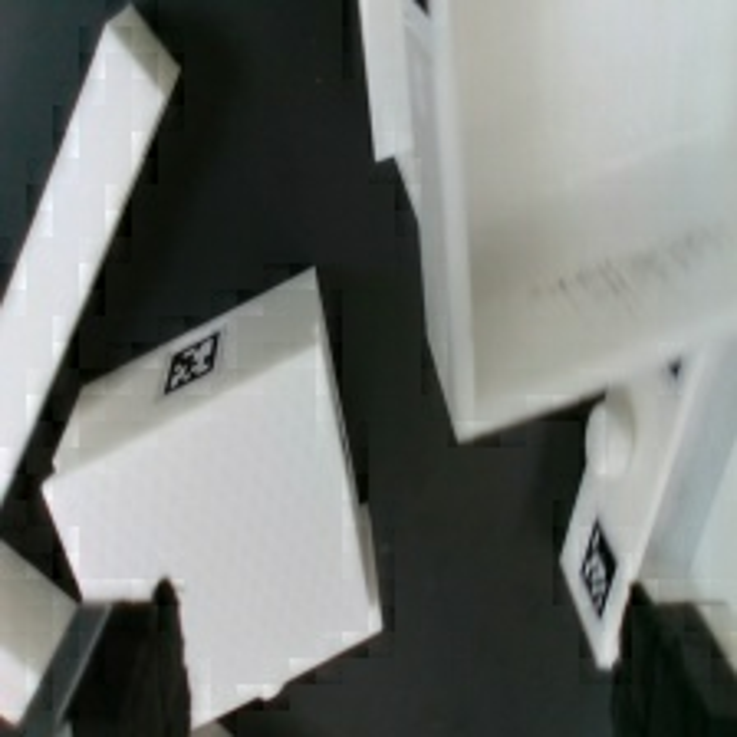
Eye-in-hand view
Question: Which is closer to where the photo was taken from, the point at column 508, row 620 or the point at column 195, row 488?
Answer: That would be the point at column 195, row 488.

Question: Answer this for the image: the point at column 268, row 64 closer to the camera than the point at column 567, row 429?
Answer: yes

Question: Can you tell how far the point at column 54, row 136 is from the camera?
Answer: Roughly 0.20 m from the viewpoint.

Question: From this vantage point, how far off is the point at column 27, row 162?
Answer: 0.20 m.

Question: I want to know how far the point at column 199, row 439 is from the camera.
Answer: Close to 0.19 m.

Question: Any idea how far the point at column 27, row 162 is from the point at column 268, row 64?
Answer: Approximately 0.09 m.

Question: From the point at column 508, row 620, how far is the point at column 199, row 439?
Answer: About 0.19 m apart.

